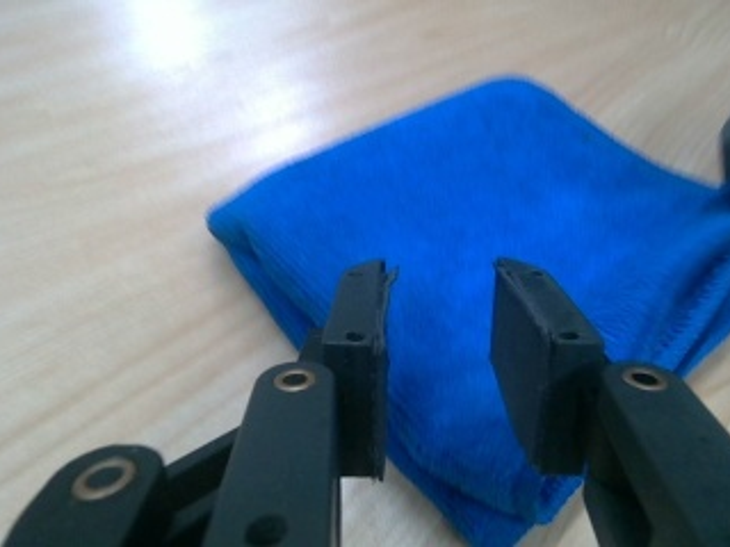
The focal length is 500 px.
> Give me the depth of the cloth at pixel (x=512, y=229). (Unit: centimetres) Reply in plain English.
It's about 18.3 centimetres away.
> Is the camera more than 20 centimetres away from the spot at pixel (x=509, y=434)? True or false?
False.
> Could you estimate how far the spot at pixel (x=669, y=83) is from the camera? (Unit: centimetres) Reply in plain English.
28.6 centimetres.
> Could you estimate how far the spot at pixel (x=7, y=240) is from the camera? (Unit: centimetres) Reply in plain English.
18.8 centimetres from the camera.
> how far between the cloth at pixel (x=512, y=229) and the spot at pixel (x=639, y=249)
(Unit: centimetres) Reply in plain English.
Looks like 4.7 centimetres.
> Give an estimate of the distance between the spot at pixel (x=669, y=83) and the spot at pixel (x=7, y=240). (Unit: centimetres) Reply in plain English.
Roughly 34.5 centimetres in a straight line.
